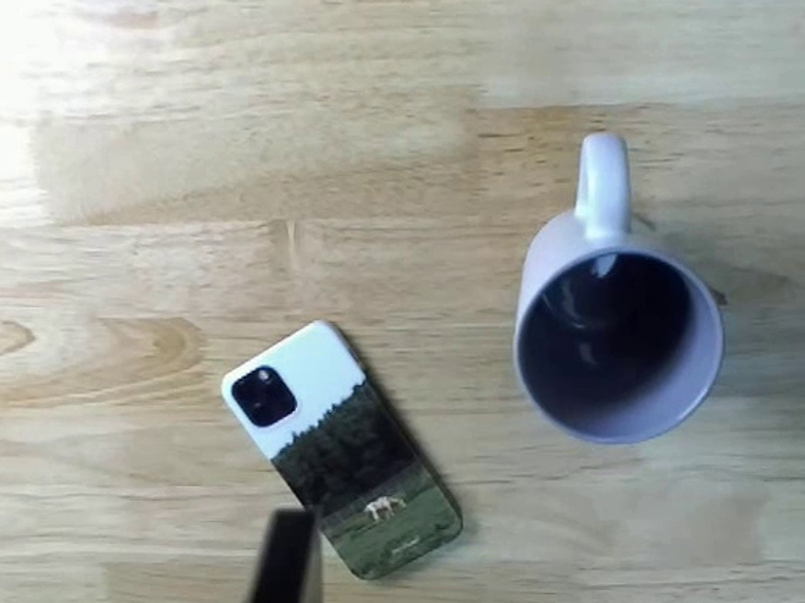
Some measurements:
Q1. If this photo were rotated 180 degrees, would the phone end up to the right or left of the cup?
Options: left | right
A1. right

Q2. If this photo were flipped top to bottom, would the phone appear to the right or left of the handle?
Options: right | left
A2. left

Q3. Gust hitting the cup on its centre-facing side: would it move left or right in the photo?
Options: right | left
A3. right

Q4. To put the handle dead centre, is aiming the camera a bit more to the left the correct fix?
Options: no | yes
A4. no

